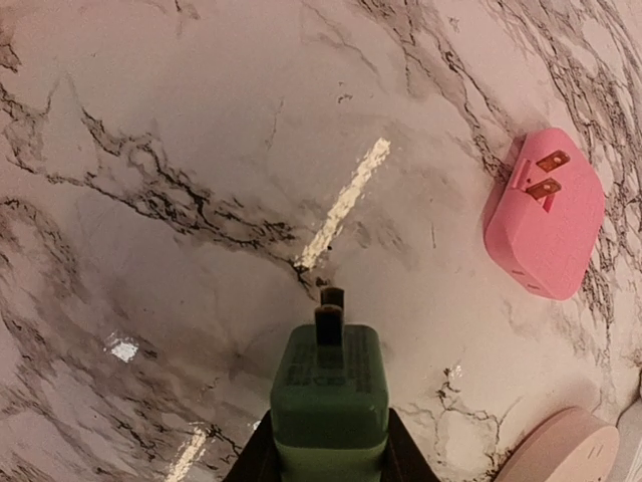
### The pink adapter at (x=543, y=230) is the target. How far do I shift sideways and vertically to align? Answer in mm.
83 mm right and 46 mm up.

### Tell me how to nudge the arm so it's aiming right at the green plug at (x=328, y=397). Answer in mm.
1 mm left and 31 mm up to line up with the green plug at (x=328, y=397).

### How far away along the pointing direction is the pink adapter at (x=543, y=230) from the gripper fingertips? Answer in mm.
Roughly 44 mm ahead of the tips.

